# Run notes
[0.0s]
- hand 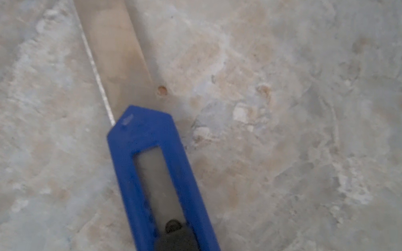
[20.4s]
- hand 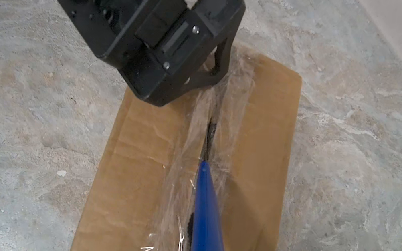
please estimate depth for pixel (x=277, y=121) around 21.3 cm
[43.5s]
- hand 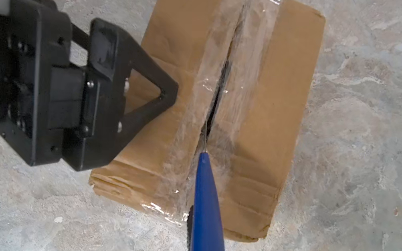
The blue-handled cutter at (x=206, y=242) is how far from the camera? around 9.2 cm
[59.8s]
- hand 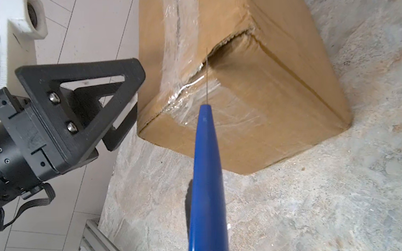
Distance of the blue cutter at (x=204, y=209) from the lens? around 8.4 cm
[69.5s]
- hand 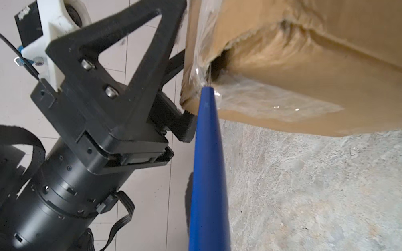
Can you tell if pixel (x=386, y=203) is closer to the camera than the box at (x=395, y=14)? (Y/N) N
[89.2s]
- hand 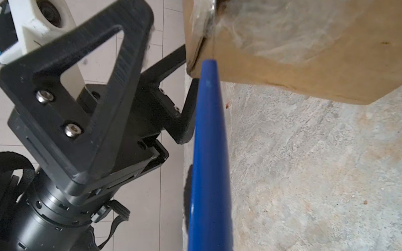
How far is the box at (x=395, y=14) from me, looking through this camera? around 14.2 cm
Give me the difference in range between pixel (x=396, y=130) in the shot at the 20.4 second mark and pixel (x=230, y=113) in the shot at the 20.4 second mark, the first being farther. around 27.2 cm
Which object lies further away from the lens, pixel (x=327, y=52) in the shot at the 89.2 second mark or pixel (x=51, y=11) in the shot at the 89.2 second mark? pixel (x=51, y=11) in the shot at the 89.2 second mark
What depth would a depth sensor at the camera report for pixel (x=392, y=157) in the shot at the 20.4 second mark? around 45.1 cm
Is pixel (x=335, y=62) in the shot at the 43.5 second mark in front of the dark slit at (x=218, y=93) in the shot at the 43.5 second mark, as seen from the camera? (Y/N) N
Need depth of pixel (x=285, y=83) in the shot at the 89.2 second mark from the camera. around 19.1 cm
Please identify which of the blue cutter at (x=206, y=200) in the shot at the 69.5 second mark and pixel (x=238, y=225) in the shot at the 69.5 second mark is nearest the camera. the blue cutter at (x=206, y=200) in the shot at the 69.5 second mark
